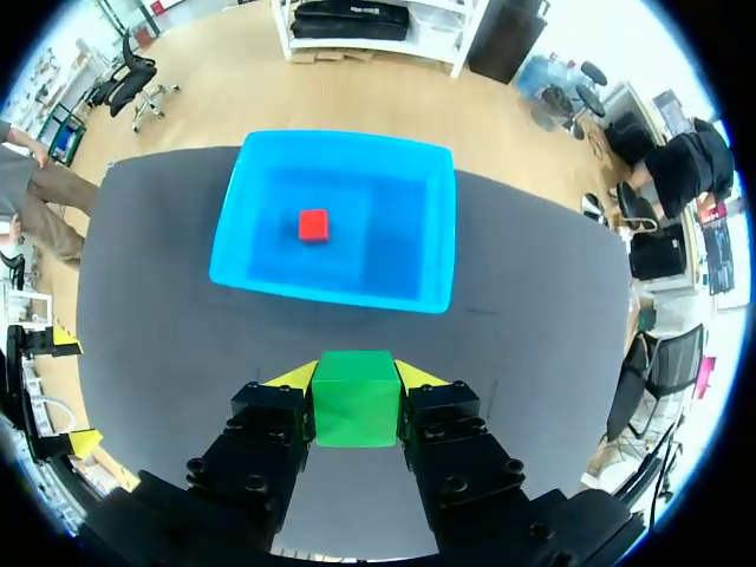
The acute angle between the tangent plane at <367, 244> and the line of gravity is 89 deg.
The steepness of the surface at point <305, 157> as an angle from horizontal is 85 deg.
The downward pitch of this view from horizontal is 83 deg.
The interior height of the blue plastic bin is 7.0 centimetres.
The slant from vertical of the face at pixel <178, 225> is 90 deg.
